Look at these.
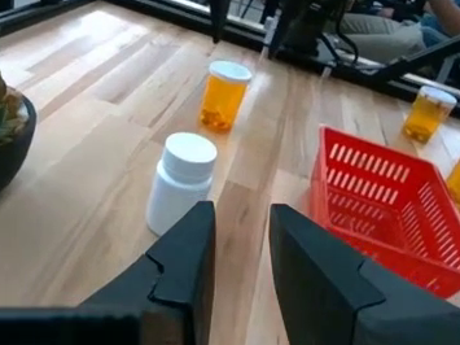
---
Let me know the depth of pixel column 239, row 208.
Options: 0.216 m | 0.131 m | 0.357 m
0.357 m
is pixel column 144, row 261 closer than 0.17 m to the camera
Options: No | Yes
Yes
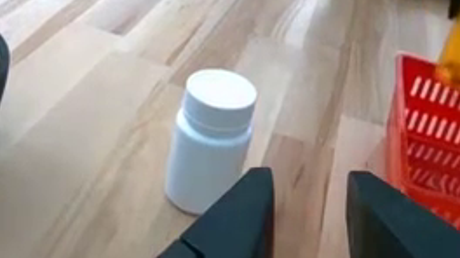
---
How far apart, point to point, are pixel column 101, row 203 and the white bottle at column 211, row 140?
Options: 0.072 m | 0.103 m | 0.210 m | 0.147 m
0.072 m
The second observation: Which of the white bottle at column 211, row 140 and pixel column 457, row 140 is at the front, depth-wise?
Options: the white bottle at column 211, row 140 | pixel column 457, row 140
the white bottle at column 211, row 140
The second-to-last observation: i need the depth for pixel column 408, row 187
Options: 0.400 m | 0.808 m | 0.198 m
0.400 m
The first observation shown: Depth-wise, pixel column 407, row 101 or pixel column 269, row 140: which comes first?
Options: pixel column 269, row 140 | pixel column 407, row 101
pixel column 269, row 140
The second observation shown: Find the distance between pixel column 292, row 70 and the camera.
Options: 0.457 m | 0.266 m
0.457 m
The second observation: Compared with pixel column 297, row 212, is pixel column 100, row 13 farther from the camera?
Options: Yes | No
Yes
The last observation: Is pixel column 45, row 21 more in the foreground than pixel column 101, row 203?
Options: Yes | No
No
